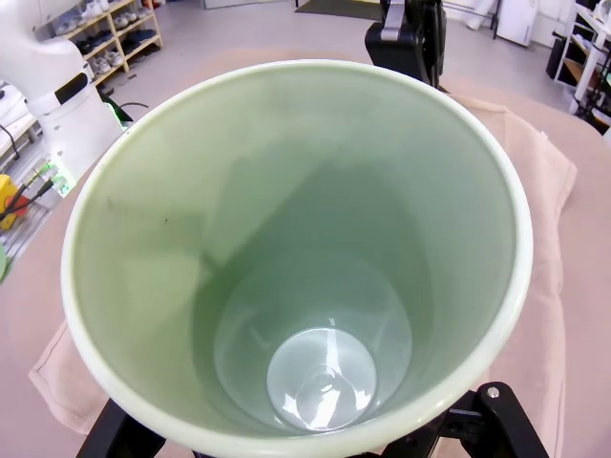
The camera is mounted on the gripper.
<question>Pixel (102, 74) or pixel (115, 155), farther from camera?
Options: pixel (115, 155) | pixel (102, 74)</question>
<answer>pixel (102, 74)</answer>
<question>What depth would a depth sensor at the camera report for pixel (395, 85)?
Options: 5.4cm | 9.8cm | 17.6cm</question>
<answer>9.8cm</answer>
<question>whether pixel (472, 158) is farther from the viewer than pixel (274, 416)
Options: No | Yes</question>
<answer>No</answer>
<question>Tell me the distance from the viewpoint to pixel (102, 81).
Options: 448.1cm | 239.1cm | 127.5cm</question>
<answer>239.1cm</answer>
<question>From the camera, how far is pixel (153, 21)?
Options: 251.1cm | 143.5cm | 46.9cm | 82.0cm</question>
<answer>251.1cm</answer>
